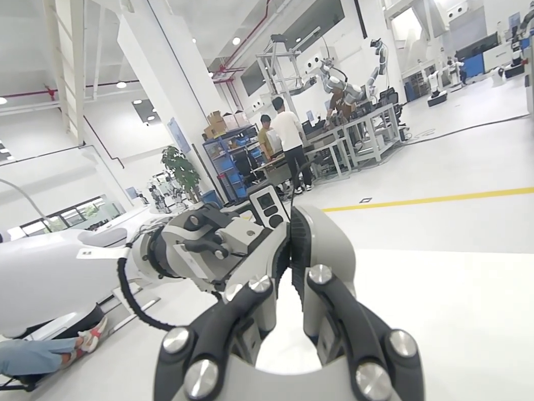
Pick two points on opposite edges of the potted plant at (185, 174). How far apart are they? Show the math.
Real size ≈ 123.6 cm
Edges: (165, 148), (199, 192)
Size in the image = √((199 - 165)² + (192 - 148)²) = 56 px
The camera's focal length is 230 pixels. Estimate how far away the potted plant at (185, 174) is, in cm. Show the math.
Depth = focal length × real size / size in the image = 230 × 123.6 / 56 = 507.6 cm
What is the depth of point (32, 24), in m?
4.101
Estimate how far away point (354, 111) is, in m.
3.656
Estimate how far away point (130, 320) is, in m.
2.285
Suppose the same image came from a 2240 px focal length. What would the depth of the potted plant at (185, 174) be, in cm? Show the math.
Depth = focal length × real size / size in the image = 2240 × 123.6 / 56 = 4944.0 cm
